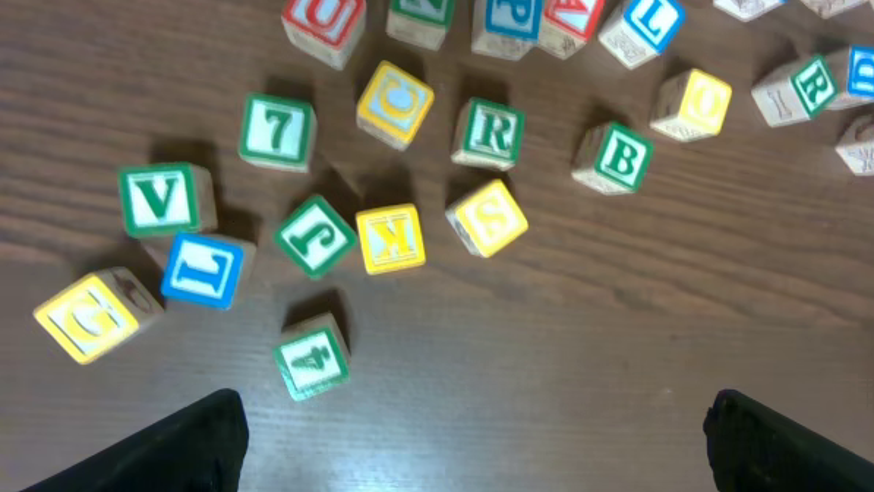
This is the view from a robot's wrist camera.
Question: When swapping the yellow cube at (388, 226) and the block at (106, 308), which object travels toward the left of the frame: the yellow cube at (388, 226) or the block at (106, 308)?
Answer: the yellow cube

Question: If a vertical line through the gripper splits the frame and I delete the piece holding the blue-lettered cube at (210, 262), is it the right or left piece that gets deleted?
Answer: left

Question: To correct an aim that landed on the yellow cube at (388, 226) when the block at (106, 308) was the target, which way in the image should it move, right or left?
Answer: left

Question: Suppose the blue-lettered cube at (210, 262) moved straight down the image without any sideways drift. Would it end up in the right half of the frame?
Answer: no

